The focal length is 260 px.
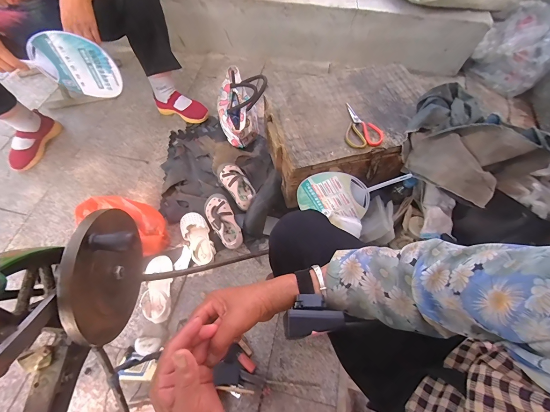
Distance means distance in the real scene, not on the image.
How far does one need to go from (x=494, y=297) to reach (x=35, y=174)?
1282mm

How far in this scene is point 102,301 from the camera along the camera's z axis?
1.035 feet

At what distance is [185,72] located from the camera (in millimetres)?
1189

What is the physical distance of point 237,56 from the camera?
1.195m

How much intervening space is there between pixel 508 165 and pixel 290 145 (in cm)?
52.8

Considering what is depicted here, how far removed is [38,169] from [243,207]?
0.782 meters

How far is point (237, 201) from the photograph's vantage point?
0.823 m

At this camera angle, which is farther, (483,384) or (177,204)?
(177,204)

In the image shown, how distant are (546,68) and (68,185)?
63.53 inches

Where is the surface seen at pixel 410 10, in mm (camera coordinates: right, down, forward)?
(448, -646, 874)

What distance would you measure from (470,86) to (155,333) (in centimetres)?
135.3

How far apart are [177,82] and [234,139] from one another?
0.463 meters

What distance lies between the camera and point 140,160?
981 mm

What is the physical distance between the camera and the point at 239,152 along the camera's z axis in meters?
0.941

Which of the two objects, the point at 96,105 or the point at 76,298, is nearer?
the point at 76,298

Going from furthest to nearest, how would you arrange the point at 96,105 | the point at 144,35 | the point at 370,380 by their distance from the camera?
the point at 96,105 → the point at 144,35 → the point at 370,380

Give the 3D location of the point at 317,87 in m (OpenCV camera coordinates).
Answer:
(0.134, -0.374, 0.832)

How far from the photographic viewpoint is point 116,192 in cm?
92.1

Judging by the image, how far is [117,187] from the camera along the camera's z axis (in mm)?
931

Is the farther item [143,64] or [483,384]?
[143,64]

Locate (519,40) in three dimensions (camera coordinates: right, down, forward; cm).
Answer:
(76.9, -52.1, 83.2)

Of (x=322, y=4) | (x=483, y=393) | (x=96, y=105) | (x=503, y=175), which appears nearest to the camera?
(x=483, y=393)

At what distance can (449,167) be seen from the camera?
24.60 inches
